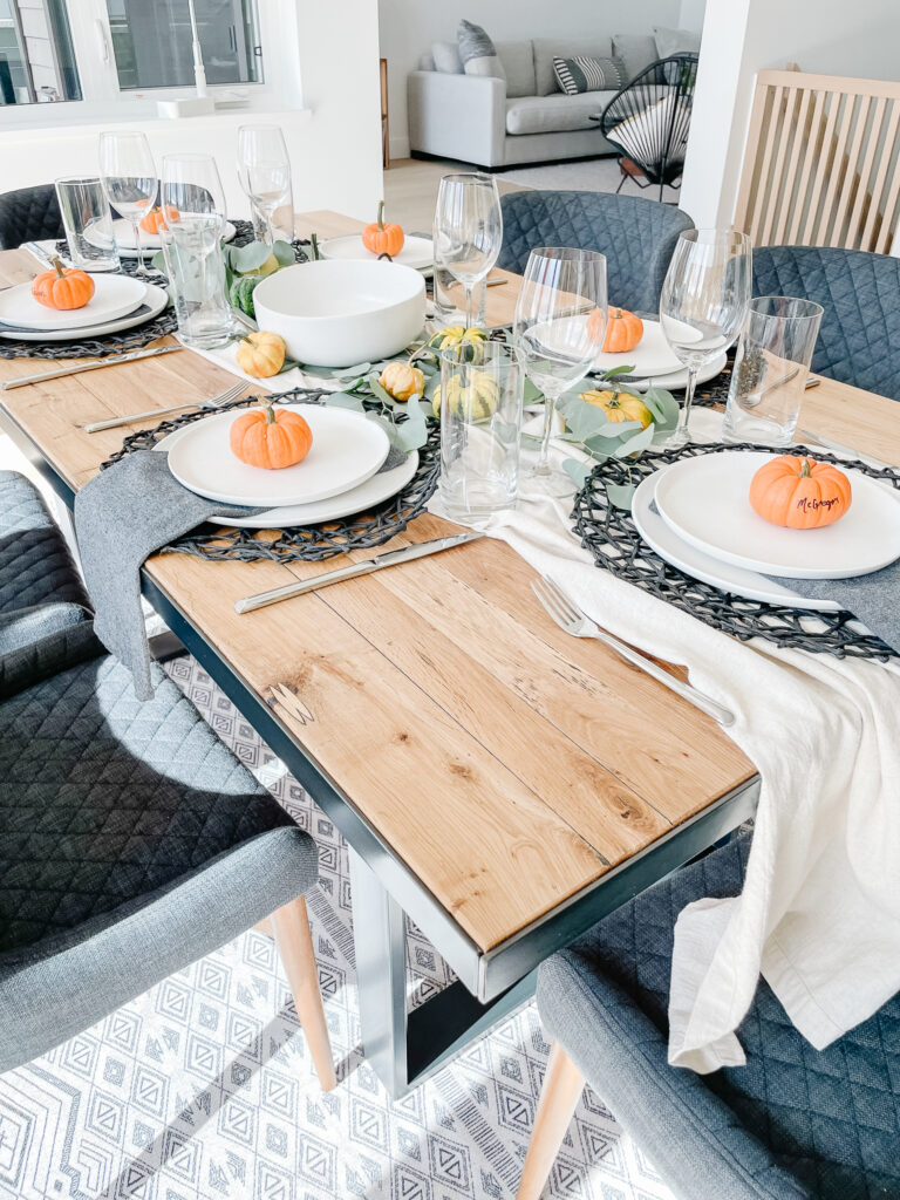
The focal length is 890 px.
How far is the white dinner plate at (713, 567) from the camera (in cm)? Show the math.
Opposite edges: (649, 475), (830, 612)
Real span parallel to the image plane ~ 20.2 cm
Apparent span = sqrt((830 - 649)**2 + (612 - 475)**2) = 227 px
Distance = focal length * real span / apparent span = 890 * 20.2 / 227 = 79.2 cm
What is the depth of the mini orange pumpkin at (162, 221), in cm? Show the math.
Opposite edges: (141, 229), (175, 208)
Real span parallel to the image plane ~ 8.5 cm
Apparent span = sqrt((175 - 141)**2 + (229 - 208)**2) = 40 px
Distance = focal length * real span / apparent span = 890 * 8.5 / 40 = 189.1 cm
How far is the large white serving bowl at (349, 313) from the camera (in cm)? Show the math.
Opposite edges: (253, 309), (427, 309)
Real span parallel to the image plane ~ 25.3 cm
Apparent span = 427 - 253 = 174 px
Distance = focal length * real span / apparent span = 890 * 25.3 / 174 = 129.4 cm
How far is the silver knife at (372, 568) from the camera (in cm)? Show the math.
Opposite edges: (235, 607), (480, 532)
Real span parallel to the image plane ~ 24.7 cm
Apparent span = sqrt((480 - 235)**2 + (607 - 532)**2) = 256 px
Distance = focal length * real span / apparent span = 890 * 24.7 / 256 = 85.9 cm
